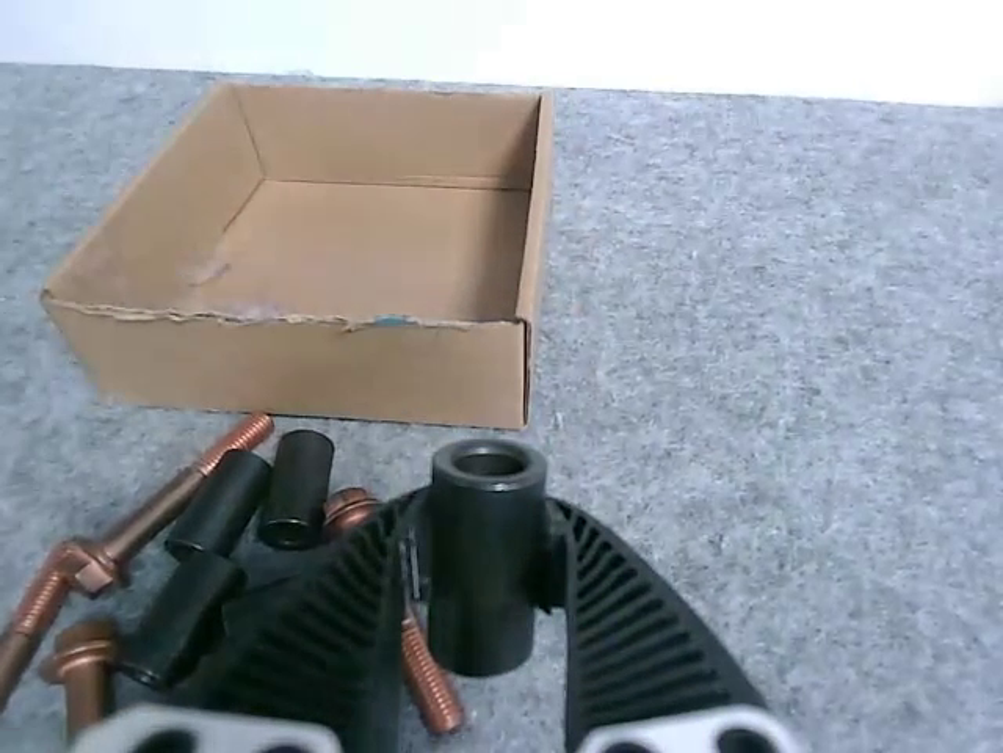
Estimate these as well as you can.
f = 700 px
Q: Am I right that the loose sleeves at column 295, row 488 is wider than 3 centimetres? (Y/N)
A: N.
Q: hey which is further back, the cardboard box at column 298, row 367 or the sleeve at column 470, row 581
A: The cardboard box.
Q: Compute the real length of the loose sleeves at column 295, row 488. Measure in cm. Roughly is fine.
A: 4 centimetres.
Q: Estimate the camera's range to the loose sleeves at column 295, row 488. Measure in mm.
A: 213 millimetres.
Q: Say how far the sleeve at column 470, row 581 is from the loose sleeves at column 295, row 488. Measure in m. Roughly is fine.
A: 0.11 metres.
